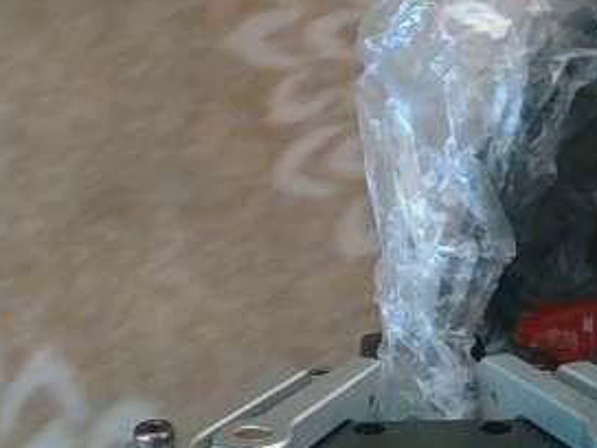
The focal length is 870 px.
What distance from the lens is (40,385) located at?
0.47m

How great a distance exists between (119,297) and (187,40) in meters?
0.17

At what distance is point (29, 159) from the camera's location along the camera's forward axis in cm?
51.4

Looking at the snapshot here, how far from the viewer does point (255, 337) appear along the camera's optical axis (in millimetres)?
484

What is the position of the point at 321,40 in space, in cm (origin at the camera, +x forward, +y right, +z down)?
(55.9, 1.6, -12.0)

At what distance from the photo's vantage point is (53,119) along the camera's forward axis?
0.52 meters

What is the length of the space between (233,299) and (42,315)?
0.333ft

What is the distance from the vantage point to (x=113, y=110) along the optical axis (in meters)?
0.53

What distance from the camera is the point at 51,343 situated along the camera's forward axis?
1.560 feet

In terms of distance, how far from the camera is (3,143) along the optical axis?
0.52 meters

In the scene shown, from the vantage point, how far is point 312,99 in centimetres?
54.3

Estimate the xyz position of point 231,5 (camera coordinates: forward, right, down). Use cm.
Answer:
(56.4, -4.3, -14.4)

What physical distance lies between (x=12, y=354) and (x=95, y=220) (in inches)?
3.30

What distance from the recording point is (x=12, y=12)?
55.0cm

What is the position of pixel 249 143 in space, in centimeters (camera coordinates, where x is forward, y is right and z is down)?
(52.8, -2.9, -4.9)
